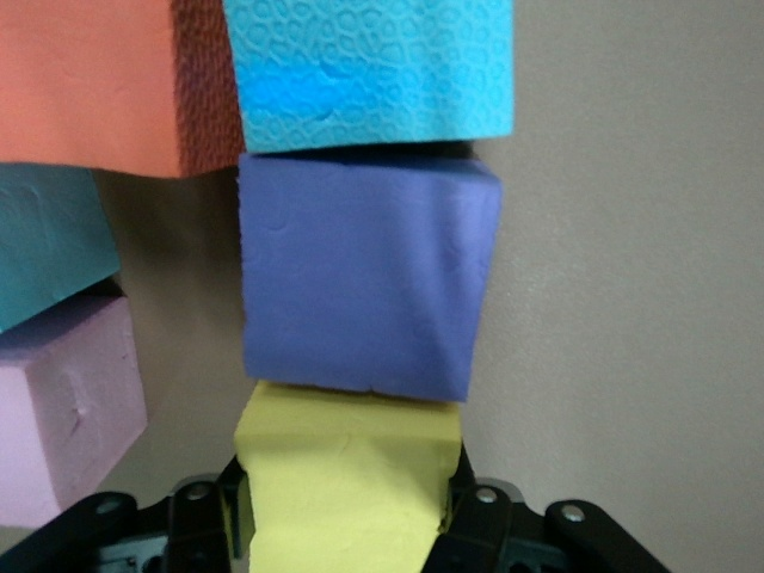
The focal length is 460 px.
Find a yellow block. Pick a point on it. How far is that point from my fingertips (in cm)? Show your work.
Where the fingertips would meet: at (356, 466), depth ≈ 16.4 cm
Yellow block: at (344, 482), depth ≈ 12.8 cm
Forward = object depth − fingertip depth = 12.8 − 16.4 = -3.6 cm
Right of the fingertips ≈ -0.1 cm
Down from the fingertips ≈ -0.9 cm
Straight-line distance = √(forward² + right² + down²) = √((-3.6)² + (-0.1)² + (-0.9)²) = 3.7 cm
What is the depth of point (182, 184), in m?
0.17
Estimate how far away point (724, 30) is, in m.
0.14
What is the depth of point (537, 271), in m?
0.17
